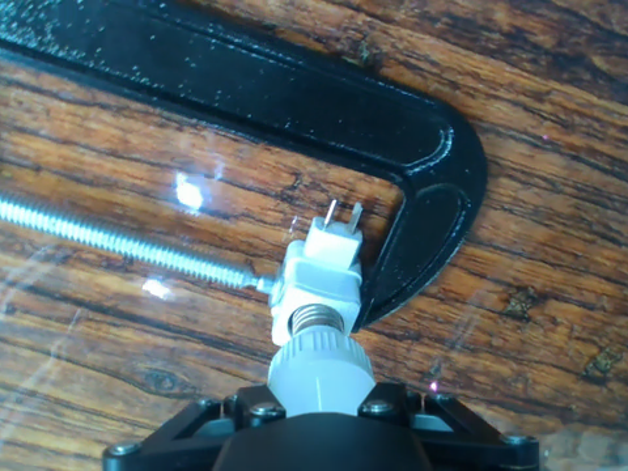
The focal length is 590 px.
Operator: Between the point at (542, 56) and the point at (492, 399), which is nearer the lens?
Robot: Comparing the point at (492, 399) and the point at (542, 56), the smaller distance from the camera belongs to the point at (542, 56).
Operator: How far into the scene is the point at (327, 90), counting from the camera? Round it.
Robot: The camera is separated from the point at (327, 90) by 27 cm.
Operator: distance camera the point at (386, 185)
Round it.
Robot: The camera sees the point at (386, 185) at a depth of 31 cm.
